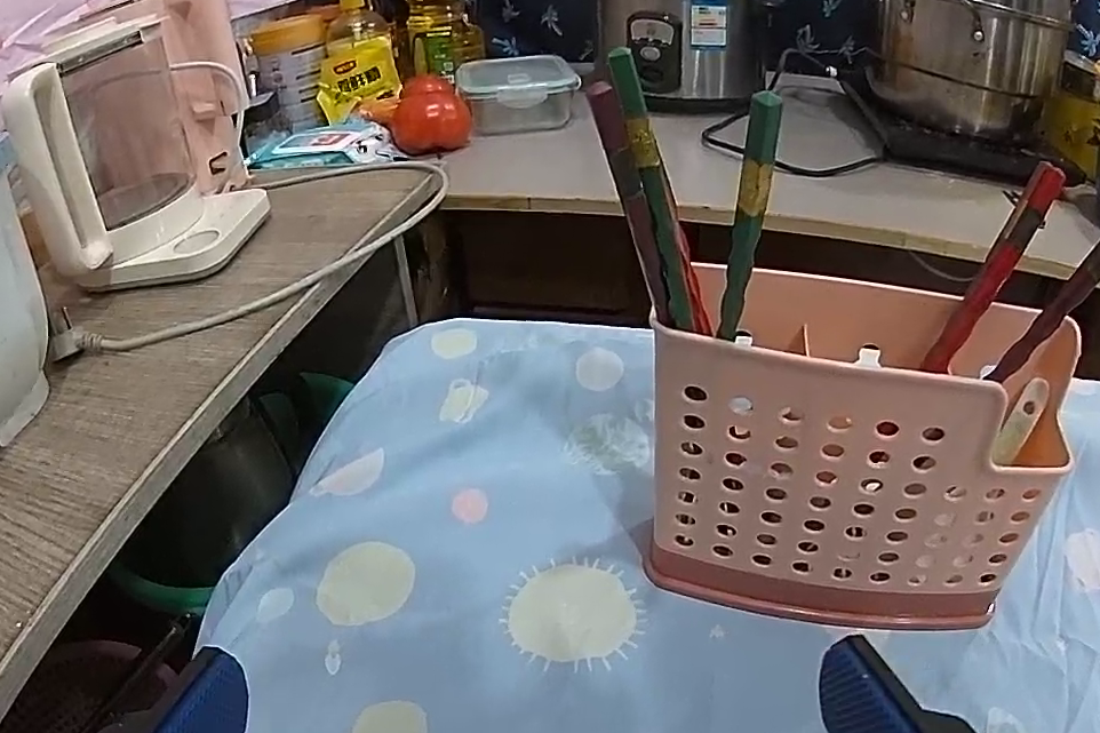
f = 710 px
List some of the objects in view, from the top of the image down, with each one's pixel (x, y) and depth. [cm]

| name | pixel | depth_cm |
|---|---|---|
| clear plastic container | [528, 93] | 76.8 |
| chopstick | [602, 98] | 18.4 |
| red tomato | [430, 116] | 74.7 |
| chopstick | [764, 119] | 16.6 |
| white electric kettle | [95, 127] | 53.7 |
| chopstick | [1045, 185] | 21.4 |
| chopstick | [683, 289] | 24.0 |
| pink plastic utensil holder | [808, 470] | 26.5 |

